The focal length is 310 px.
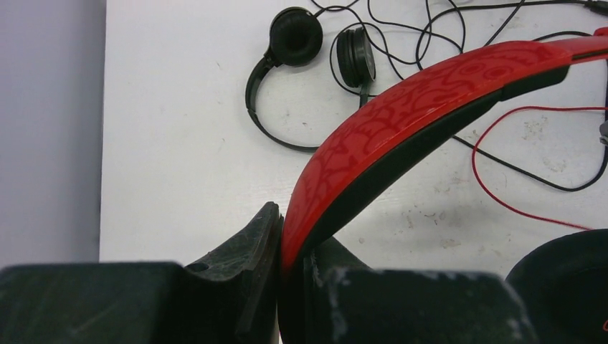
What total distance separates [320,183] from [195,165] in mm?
379

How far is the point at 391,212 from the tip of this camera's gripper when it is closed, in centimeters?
25.6

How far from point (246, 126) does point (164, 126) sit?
0.126m

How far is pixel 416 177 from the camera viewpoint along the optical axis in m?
0.380

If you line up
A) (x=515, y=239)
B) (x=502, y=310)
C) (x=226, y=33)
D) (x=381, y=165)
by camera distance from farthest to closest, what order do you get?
(x=226, y=33) → (x=515, y=239) → (x=381, y=165) → (x=502, y=310)

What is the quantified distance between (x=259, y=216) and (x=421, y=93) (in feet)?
0.248

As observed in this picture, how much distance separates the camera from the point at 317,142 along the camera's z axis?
409mm

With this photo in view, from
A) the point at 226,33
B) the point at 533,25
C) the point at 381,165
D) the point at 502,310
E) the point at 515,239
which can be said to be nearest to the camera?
the point at 502,310

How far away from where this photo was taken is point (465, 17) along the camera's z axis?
40.5cm

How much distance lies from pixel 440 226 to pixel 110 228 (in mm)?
443

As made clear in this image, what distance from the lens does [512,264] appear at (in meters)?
0.344

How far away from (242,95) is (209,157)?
99mm

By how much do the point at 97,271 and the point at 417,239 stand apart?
37.4cm

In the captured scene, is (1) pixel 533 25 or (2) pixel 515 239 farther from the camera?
(1) pixel 533 25

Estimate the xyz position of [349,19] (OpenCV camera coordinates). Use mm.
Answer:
(66, -219, 433)

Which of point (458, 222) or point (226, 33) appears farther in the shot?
point (226, 33)

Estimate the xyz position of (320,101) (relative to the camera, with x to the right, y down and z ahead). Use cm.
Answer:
(2.4, -10.0, 41.9)

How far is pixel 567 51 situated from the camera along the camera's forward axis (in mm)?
68

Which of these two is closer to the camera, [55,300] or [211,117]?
[55,300]

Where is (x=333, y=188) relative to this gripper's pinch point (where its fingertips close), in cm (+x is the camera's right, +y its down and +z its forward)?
(1.3, -1.3, -6.8)

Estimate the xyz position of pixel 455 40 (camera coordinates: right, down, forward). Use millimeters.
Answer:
(200, -177, 402)

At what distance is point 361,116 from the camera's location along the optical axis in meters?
0.091

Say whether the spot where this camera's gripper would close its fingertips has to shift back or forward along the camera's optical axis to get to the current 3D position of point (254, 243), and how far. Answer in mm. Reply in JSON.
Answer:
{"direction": "back", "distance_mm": 56}

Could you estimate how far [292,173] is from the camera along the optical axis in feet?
1.335

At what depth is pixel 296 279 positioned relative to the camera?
0.088 meters

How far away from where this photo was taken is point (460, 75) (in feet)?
0.251

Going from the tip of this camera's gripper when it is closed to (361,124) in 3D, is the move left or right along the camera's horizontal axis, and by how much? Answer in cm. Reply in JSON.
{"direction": "right", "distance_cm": 2.2}
